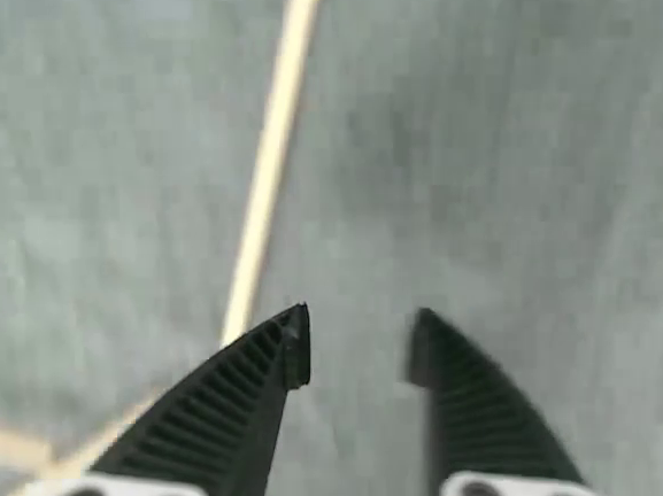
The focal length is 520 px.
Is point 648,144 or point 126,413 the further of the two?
point 126,413

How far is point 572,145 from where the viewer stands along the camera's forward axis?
0.152m

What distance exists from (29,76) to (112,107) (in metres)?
0.024

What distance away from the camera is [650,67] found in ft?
0.476

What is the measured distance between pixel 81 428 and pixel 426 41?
0.166 m

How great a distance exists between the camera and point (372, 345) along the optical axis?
0.170 m

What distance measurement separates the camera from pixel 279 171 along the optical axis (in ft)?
0.509

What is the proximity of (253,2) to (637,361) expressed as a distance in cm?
16.5

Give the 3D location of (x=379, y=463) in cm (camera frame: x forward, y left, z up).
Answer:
(18.1, -1.7, -7.5)

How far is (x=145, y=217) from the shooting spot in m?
0.160

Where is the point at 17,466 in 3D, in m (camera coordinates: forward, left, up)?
(0.182, 0.108, -0.075)

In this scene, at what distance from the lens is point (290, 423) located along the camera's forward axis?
177mm

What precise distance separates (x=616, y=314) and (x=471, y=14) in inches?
4.13

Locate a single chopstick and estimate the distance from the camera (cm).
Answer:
(275, 149), 15.3 cm

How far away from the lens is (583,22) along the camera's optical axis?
14.2cm

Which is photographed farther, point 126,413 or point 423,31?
point 126,413

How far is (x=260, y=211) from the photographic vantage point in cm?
15.9

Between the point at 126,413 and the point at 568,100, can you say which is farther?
the point at 126,413
